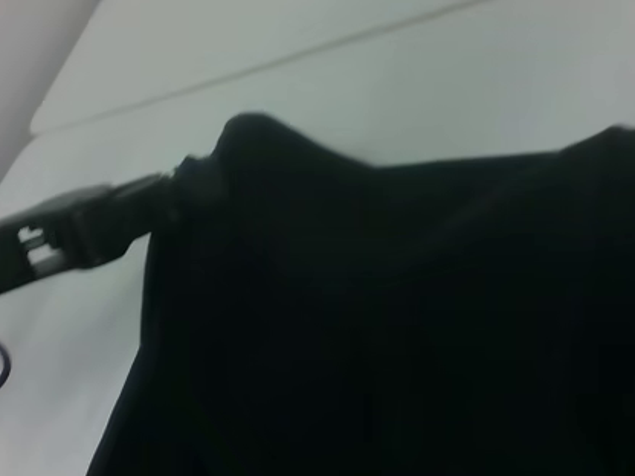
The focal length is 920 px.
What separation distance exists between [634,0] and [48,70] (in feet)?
2.082

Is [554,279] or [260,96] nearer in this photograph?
[554,279]

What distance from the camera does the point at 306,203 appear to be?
1.332 ft

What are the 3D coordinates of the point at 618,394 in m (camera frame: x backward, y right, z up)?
(-0.262, 0.085, -0.044)

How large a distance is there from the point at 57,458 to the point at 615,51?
12.70 inches

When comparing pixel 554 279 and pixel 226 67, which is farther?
pixel 226 67

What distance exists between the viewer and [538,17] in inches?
16.01

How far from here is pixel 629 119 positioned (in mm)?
336

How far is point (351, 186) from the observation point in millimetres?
402

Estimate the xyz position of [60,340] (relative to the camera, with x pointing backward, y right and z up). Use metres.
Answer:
(-0.539, -0.151, -0.061)

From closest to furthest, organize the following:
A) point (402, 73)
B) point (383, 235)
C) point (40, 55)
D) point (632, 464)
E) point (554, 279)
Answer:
point (632, 464)
point (554, 279)
point (383, 235)
point (402, 73)
point (40, 55)

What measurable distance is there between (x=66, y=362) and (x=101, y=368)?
0.042 meters

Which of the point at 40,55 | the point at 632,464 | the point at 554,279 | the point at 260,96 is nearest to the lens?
the point at 632,464

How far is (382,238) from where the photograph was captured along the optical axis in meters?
0.369

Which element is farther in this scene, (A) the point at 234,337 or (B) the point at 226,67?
(B) the point at 226,67

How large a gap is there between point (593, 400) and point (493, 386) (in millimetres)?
34

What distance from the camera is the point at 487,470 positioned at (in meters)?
0.275

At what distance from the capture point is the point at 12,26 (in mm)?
854

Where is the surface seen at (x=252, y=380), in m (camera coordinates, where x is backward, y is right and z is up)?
(-0.366, -0.026, -0.057)

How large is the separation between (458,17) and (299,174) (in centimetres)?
11.2

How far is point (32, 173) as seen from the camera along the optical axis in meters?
0.742

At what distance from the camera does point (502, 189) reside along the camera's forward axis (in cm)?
33.1

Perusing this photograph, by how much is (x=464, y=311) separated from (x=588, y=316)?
4.4cm
